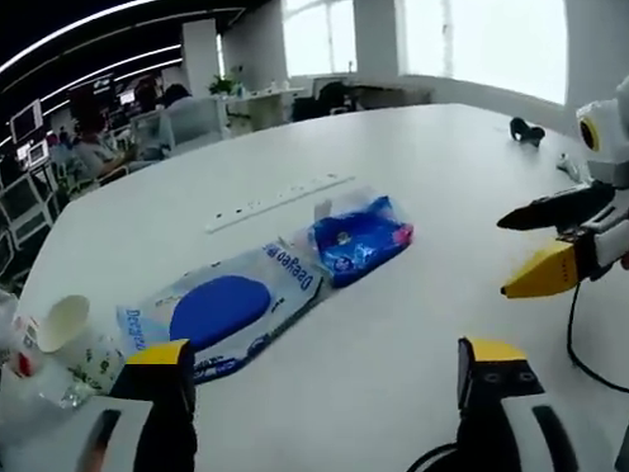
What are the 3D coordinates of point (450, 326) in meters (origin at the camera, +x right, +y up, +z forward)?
(0.127, -0.085, 0.219)

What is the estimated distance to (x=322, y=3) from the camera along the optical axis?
267.7 centimetres

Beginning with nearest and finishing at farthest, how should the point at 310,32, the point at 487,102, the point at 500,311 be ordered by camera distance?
the point at 500,311 < the point at 487,102 < the point at 310,32

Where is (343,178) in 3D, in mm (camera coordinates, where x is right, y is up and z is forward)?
(55, 111, 510)

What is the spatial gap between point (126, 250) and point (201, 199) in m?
0.181

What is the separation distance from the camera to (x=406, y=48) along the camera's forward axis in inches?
87.20

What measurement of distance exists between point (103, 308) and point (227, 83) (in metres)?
3.433

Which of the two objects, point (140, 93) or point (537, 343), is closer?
point (537, 343)

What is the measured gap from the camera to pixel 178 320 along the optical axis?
234 millimetres

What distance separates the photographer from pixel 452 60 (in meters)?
1.882

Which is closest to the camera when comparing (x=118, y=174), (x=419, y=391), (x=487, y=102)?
(x=419, y=391)

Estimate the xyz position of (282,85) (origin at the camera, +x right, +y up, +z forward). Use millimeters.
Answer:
(-449, 2050, 3253)

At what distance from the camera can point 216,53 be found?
4333 mm

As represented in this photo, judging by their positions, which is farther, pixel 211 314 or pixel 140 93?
pixel 140 93

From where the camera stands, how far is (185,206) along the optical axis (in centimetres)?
47.5

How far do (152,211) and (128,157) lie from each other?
6.055ft

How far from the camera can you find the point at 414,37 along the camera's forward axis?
2060 millimetres

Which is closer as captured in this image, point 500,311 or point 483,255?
point 500,311

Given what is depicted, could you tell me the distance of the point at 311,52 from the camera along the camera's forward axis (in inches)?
131.56

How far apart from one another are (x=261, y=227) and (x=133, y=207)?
0.356 metres

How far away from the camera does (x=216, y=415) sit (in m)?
0.167

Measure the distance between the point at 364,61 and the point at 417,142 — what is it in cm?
266.5

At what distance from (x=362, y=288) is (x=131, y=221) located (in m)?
0.465
